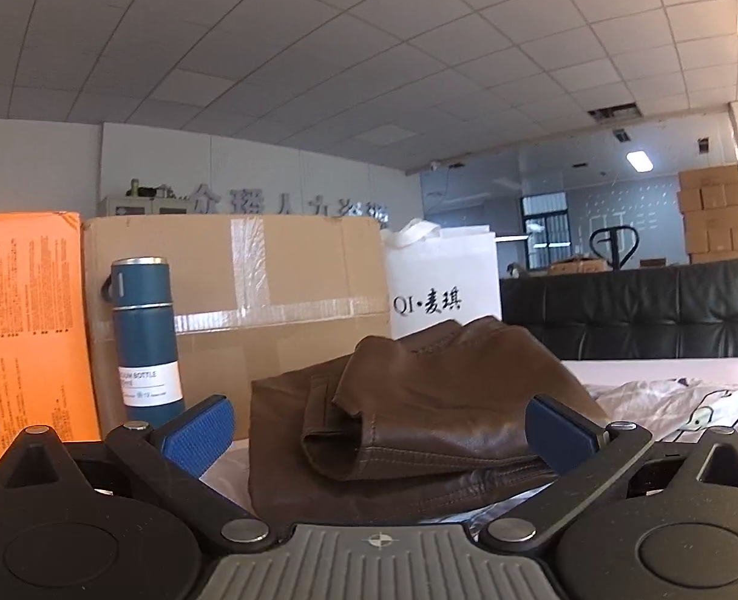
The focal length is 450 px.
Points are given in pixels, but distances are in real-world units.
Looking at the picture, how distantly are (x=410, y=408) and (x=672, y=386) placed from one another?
0.278 m

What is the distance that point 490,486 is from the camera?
25.2cm

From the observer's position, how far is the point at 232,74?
3.001m

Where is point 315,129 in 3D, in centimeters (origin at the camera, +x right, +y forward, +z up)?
(-54.4, 431.2, 170.4)

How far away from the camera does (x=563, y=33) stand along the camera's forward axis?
2.573 metres

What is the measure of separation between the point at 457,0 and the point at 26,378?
2812mm

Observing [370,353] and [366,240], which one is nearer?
[370,353]

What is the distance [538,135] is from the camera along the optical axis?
474.1 centimetres

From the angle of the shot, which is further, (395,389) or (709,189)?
(709,189)

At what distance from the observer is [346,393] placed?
28.4 cm

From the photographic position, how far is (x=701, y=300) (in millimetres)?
1194

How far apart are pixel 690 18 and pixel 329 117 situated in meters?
3.253

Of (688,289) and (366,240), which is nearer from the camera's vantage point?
(366,240)

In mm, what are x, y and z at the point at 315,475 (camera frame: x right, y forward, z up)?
(-32, 255, -105)

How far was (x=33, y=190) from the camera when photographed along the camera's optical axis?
2910mm

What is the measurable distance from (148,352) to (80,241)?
0.156 meters

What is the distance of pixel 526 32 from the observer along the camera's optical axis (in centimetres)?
259.8

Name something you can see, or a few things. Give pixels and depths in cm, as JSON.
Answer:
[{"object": "white bag", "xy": [443, 281], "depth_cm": 71.6}, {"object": "black sofa", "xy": [695, 305], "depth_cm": 121.2}, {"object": "white printed garment", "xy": [714, 415], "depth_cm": 28.3}, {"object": "brown leather garment", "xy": [423, 419], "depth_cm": 23.9}]
